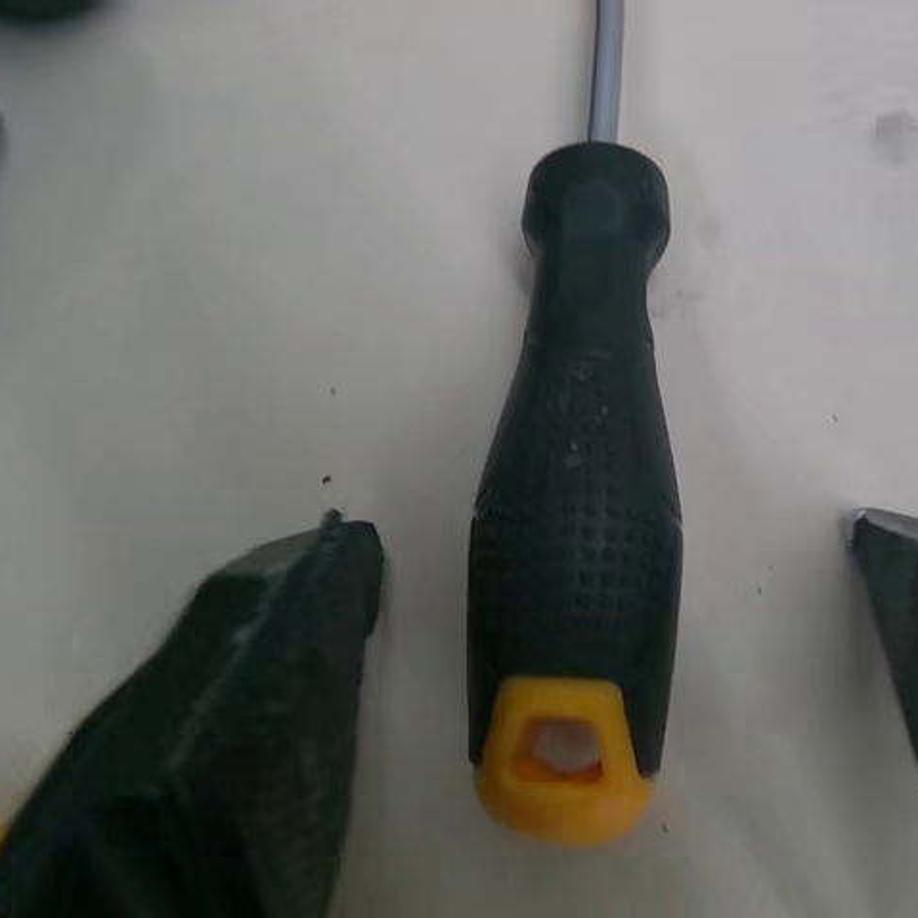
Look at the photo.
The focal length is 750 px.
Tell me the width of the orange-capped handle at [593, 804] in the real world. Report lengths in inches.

0.6

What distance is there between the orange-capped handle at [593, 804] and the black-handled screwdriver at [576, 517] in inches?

1.1

